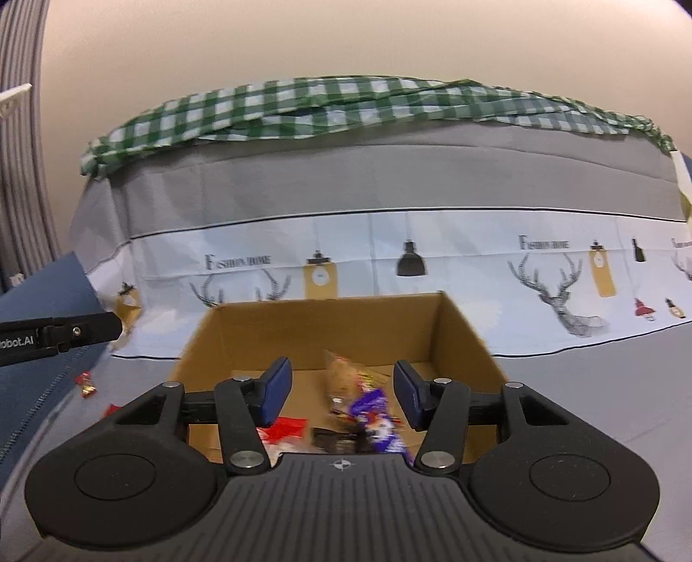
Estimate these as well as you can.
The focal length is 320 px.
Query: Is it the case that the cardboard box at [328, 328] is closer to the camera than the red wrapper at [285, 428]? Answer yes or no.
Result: no
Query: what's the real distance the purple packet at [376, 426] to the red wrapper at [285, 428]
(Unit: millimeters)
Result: 98
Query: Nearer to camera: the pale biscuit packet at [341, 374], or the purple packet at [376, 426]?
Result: purple packet
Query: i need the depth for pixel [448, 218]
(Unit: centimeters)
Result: 58.1
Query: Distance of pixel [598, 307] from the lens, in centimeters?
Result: 51.8
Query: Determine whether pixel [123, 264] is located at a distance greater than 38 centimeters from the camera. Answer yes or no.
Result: yes
